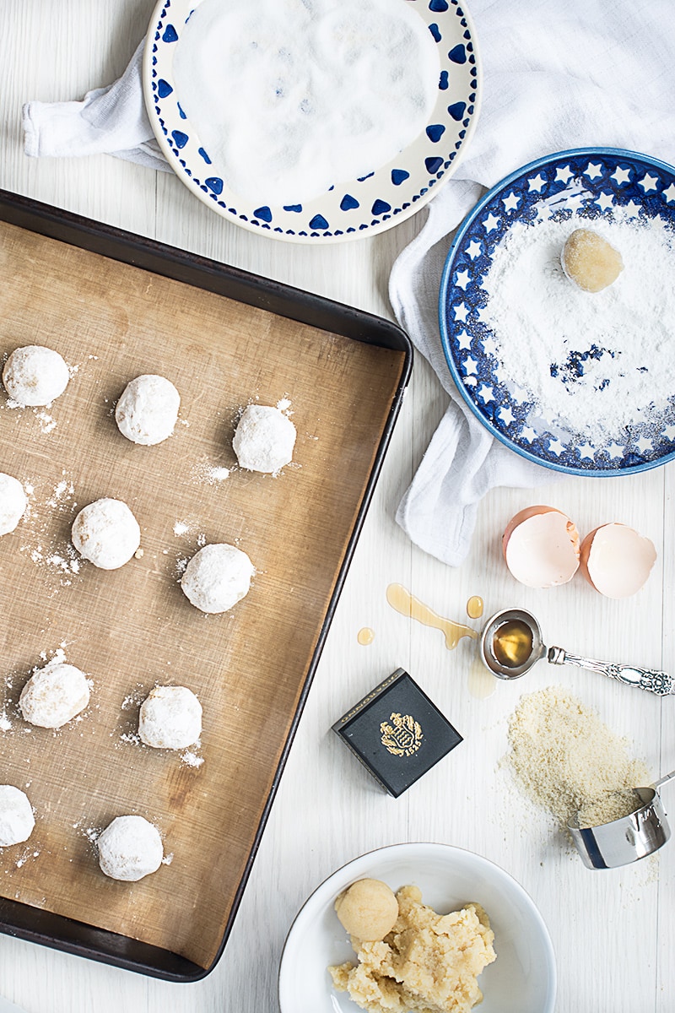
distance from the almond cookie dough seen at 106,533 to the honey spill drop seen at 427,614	18 cm
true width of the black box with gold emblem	5 cm
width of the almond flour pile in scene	7 cm
